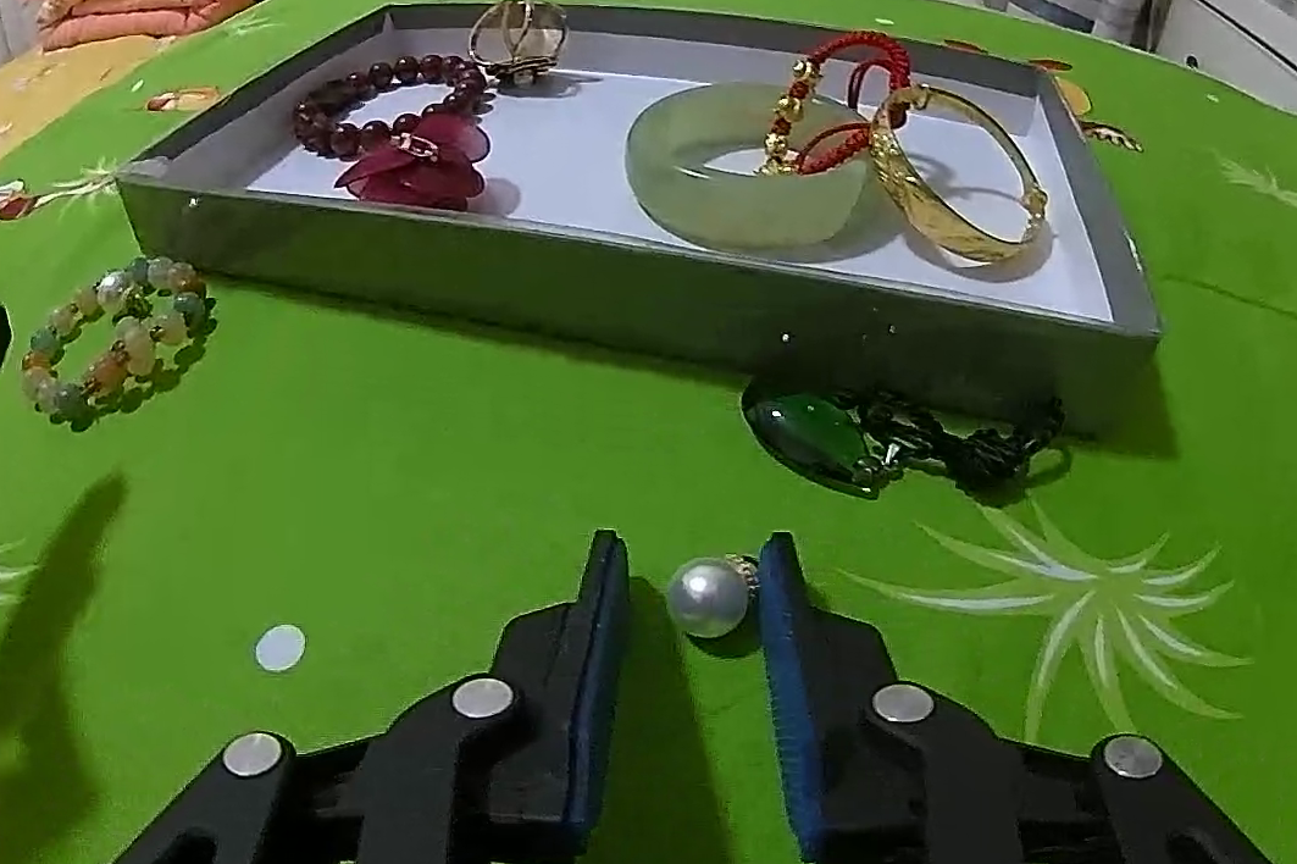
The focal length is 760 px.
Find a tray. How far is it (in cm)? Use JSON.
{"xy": [554, 249], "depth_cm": 15.7}
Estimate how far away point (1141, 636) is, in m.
0.121
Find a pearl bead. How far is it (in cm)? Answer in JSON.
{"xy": [710, 596], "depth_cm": 11.9}
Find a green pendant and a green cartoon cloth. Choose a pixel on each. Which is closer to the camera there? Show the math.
Green pendant: at (805, 431), depth: about 15.3 cm
Green cartoon cloth: at (1225, 580), depth: about 12.9 cm
Compare the depths: 12.9 < 15.3
Closer to the camera: green cartoon cloth
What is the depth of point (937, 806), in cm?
6.0
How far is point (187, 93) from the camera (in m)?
0.320
